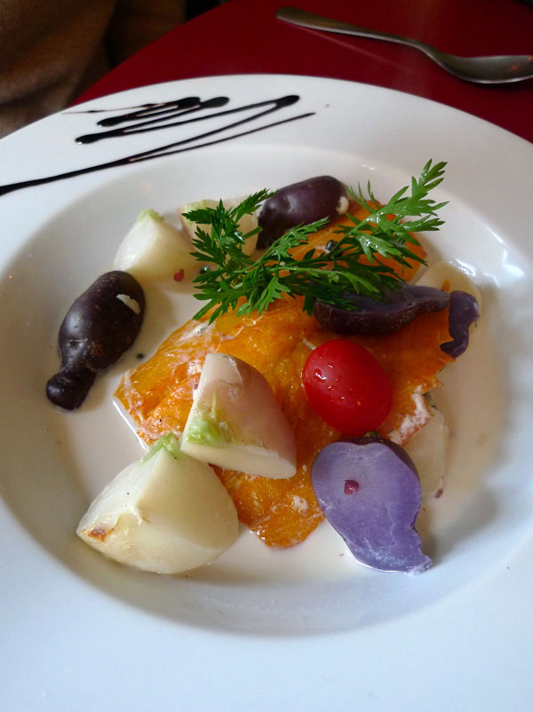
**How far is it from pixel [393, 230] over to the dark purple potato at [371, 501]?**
Looks like 8.1 centimetres.

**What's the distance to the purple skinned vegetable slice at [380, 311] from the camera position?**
About 23.7 centimetres from the camera.

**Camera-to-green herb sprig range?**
It's about 24.2 centimetres away.

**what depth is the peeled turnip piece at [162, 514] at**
Its depth is about 20.8 centimetres.

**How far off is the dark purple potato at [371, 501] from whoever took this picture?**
Maybe 21.6 centimetres.

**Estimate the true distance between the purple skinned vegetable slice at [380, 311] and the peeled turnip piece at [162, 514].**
Estimated: 8.8 centimetres.

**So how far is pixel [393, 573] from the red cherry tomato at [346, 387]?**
Close to 5.4 centimetres.

